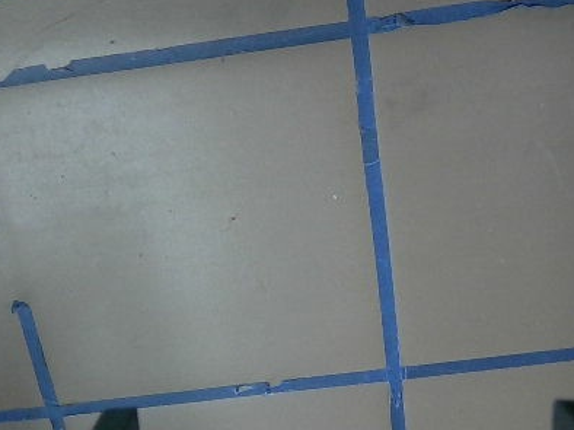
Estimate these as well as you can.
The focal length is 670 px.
<question>Is point (485, 25) further back in the scene than point (404, 296)?
A) Yes
B) No</question>
<answer>B) No</answer>
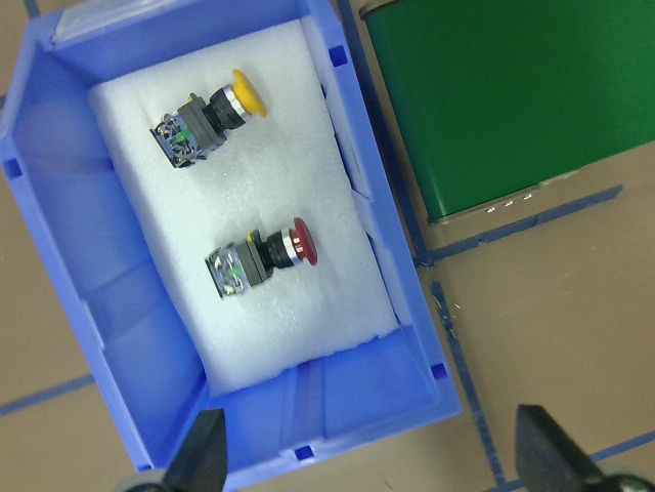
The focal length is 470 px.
<question>Is point (521, 464) further back in the scene than point (11, 176)?
A) Yes
B) No</question>
<answer>B) No</answer>
